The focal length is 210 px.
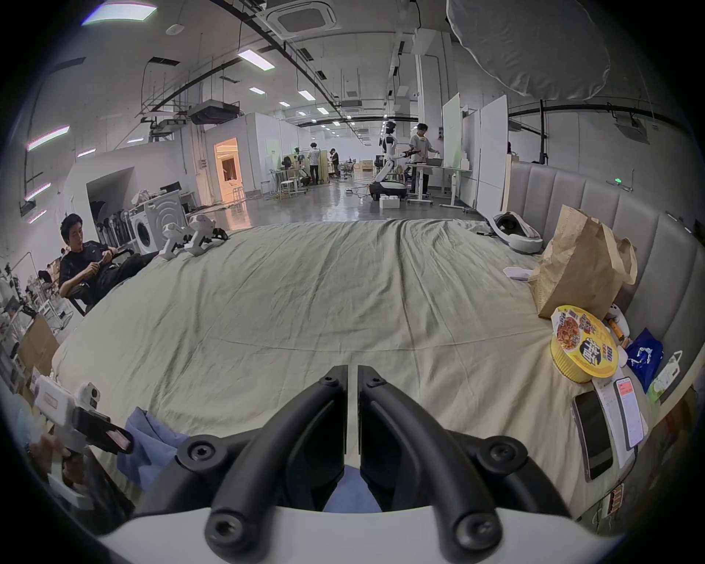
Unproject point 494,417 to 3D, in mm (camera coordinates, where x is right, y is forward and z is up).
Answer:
(194, 203, -184)

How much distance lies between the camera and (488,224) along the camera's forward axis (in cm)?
78.3

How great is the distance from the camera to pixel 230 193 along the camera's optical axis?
19.444 ft

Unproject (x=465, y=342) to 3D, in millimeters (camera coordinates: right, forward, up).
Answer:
(199, 325, -105)

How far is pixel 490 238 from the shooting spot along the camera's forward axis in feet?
2.361

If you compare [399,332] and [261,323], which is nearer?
[399,332]

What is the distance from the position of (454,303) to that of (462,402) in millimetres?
228

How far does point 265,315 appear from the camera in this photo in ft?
1.351

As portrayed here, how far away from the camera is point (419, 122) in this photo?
169.76 inches

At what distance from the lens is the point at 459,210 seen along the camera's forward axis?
3208mm

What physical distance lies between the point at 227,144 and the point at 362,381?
318.30 inches

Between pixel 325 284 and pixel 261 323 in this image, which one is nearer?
pixel 261 323

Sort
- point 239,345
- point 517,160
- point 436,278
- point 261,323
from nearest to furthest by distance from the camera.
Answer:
1. point 239,345
2. point 261,323
3. point 436,278
4. point 517,160

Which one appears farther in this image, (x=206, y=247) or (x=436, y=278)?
(x=206, y=247)

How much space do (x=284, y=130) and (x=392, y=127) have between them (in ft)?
14.589

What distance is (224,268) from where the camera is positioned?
61.6 centimetres

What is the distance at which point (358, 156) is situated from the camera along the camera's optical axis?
19.346 ft

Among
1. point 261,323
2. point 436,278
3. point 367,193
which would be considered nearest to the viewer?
point 261,323

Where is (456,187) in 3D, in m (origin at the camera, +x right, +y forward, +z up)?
(2.108, 3.612, 1.915)

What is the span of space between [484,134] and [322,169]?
492.5 centimetres

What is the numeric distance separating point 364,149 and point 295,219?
425.4cm

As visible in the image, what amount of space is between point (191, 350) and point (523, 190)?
1280 mm

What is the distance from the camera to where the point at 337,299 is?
0.452 m
